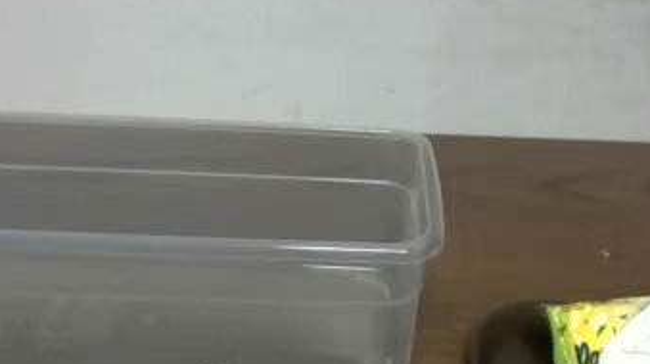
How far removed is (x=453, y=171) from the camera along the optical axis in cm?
55.0

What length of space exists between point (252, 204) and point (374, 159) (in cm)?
8.2

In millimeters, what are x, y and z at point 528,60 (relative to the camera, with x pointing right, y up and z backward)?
(193, 115, -581)

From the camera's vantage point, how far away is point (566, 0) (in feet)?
1.820

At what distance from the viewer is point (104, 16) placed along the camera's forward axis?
59.4 cm

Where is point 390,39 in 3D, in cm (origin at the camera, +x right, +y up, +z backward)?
(6.2, 13.1, -58.3)

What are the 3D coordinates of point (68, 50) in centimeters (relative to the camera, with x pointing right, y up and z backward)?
(-23.1, 11.8, -61.0)

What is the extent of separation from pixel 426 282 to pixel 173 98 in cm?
33.6

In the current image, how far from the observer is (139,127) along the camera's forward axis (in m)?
0.381

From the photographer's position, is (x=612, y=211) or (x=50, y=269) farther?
(x=612, y=211)

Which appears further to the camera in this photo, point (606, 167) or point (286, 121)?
point (286, 121)

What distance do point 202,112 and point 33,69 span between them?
0.155 m

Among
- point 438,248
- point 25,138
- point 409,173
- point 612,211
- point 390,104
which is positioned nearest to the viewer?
point 438,248

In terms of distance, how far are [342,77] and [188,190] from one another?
252 millimetres

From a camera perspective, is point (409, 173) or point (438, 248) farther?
point (409, 173)

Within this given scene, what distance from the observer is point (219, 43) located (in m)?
0.596

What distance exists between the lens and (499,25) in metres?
0.570

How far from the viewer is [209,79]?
61.3 centimetres

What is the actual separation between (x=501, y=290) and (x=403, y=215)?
0.089 meters

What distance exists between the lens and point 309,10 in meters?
0.578

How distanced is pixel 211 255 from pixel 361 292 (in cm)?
6.7

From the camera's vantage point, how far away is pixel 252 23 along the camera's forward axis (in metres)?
0.587

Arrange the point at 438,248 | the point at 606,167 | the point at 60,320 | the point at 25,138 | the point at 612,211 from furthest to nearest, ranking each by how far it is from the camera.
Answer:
the point at 606,167, the point at 612,211, the point at 25,138, the point at 60,320, the point at 438,248
